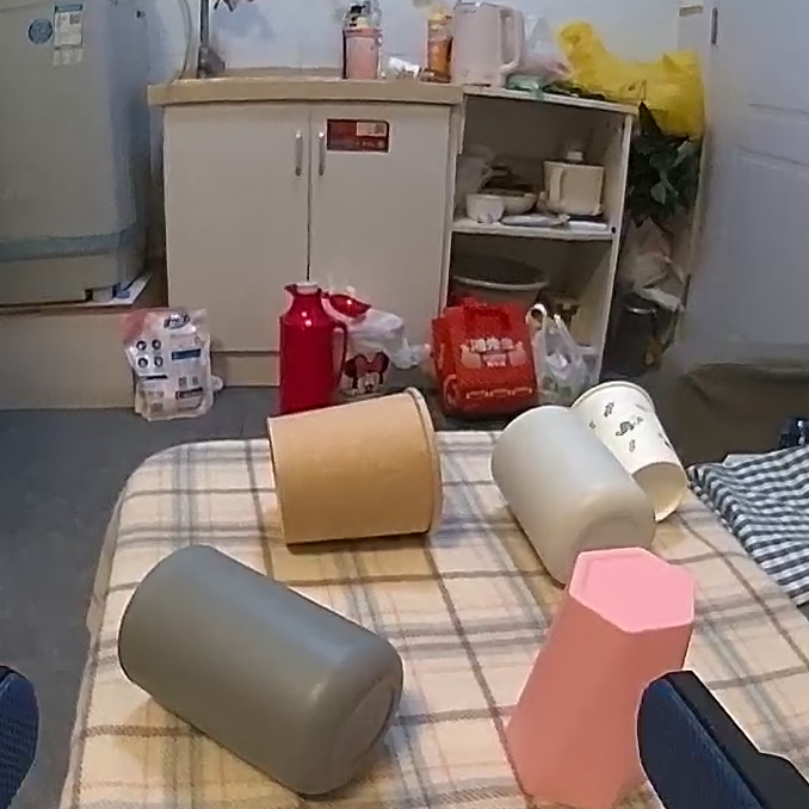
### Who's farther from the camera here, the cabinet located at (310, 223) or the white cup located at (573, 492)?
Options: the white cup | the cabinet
the cabinet

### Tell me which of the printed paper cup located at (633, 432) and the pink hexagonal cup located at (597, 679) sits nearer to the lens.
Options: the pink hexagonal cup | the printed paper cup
the pink hexagonal cup

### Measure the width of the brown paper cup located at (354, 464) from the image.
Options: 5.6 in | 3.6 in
3.6 in

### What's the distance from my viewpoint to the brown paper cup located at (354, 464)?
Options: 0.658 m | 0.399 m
0.399 m

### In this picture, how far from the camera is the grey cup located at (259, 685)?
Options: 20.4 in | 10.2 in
10.2 in

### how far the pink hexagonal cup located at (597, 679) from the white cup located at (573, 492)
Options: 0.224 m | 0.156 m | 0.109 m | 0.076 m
0.156 m

